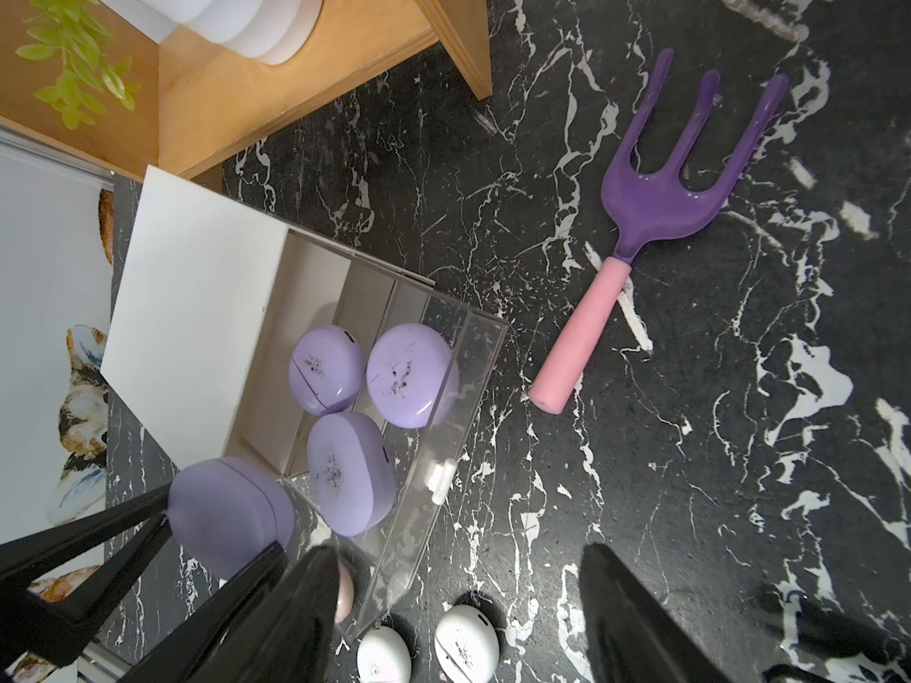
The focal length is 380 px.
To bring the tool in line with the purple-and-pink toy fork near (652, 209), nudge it right.
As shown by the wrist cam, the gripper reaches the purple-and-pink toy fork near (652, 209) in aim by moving up.
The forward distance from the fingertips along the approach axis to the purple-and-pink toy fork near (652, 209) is 18.9 cm.
